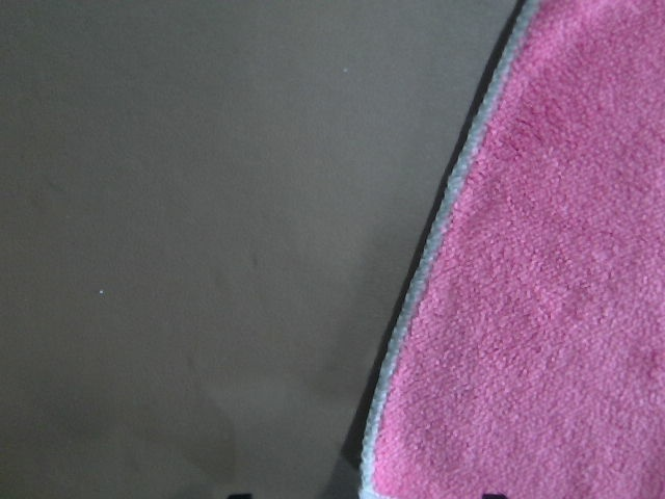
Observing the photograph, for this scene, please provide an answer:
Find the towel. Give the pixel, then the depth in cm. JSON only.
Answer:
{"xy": [539, 311], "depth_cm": 17.5}

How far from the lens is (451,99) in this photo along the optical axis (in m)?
0.168

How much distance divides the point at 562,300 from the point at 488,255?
0.032 metres

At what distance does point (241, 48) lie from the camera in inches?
6.32

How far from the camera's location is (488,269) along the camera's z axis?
17.3cm

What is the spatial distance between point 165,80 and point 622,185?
0.164 meters

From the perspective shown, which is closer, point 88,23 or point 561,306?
point 88,23

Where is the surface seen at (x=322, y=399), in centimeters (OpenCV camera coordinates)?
(-0.4, 5.1, 16.9)

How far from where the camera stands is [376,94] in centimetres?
16.6

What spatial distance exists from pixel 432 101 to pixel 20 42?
13.6 cm

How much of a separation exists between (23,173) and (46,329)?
0.051m

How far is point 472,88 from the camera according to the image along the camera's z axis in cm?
16.9

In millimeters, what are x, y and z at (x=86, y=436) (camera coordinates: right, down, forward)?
(-82, 61, 161)

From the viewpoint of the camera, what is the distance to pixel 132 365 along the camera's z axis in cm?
16.2

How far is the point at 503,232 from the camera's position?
173mm

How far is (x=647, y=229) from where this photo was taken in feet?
0.580
